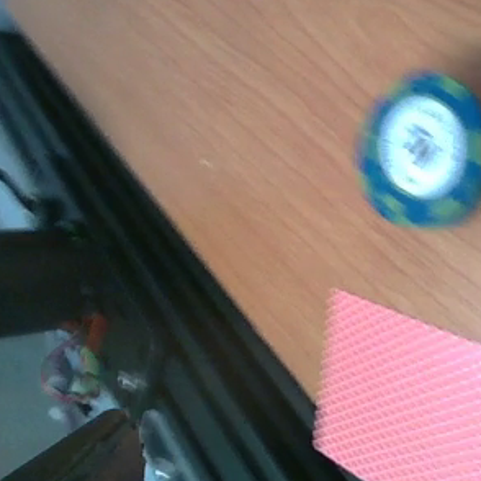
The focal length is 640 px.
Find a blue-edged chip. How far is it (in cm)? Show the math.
Pixel: (429, 154)
Edges: (429, 74), (429, 226)
Size in the image = 226 − 74 = 152 px
Actual size ≈ 4.0 cm
Distance = focal length × actual size / size in the image = 640 × 4.0 / 152 = 16.8 cm
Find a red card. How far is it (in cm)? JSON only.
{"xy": [429, 414], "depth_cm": 20.1}
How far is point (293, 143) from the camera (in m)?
0.245
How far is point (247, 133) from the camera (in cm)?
26.8
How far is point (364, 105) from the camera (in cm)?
21.6
